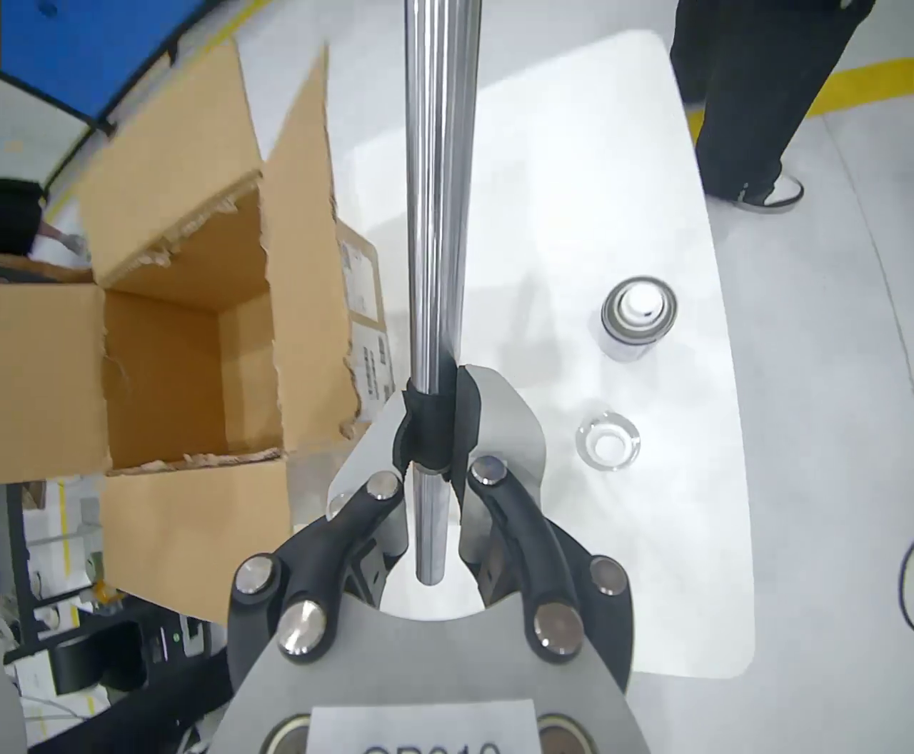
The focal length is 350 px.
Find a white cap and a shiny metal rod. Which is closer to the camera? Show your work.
White cap: at (643, 302), depth ≈ 20.7 cm
Shiny metal rod: at (443, 30), depth ≈ 6.8 cm
Depths: 6.8 < 20.7
Closer to the camera: shiny metal rod
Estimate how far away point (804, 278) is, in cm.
72.2
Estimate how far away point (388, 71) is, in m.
1.269
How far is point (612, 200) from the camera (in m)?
0.313
